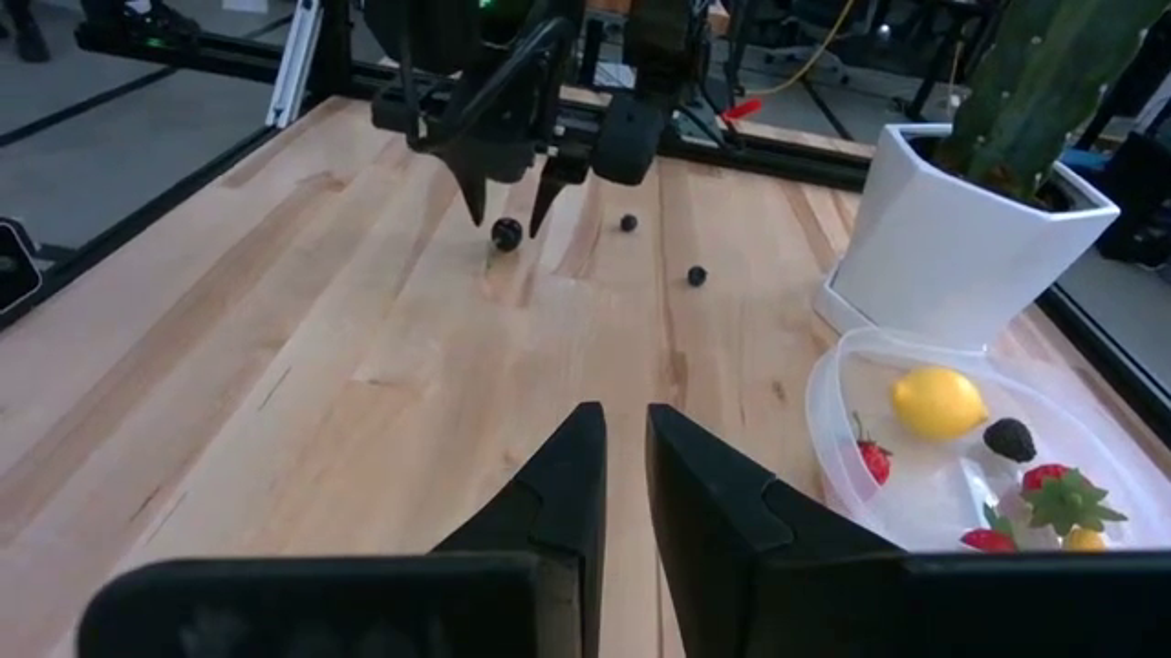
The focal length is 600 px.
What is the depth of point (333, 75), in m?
0.649
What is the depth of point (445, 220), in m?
0.487
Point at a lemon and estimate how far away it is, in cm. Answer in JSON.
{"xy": [941, 410], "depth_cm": 35.1}
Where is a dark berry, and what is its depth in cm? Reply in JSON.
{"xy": [1007, 435], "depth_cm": 35.8}
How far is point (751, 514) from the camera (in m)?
0.067
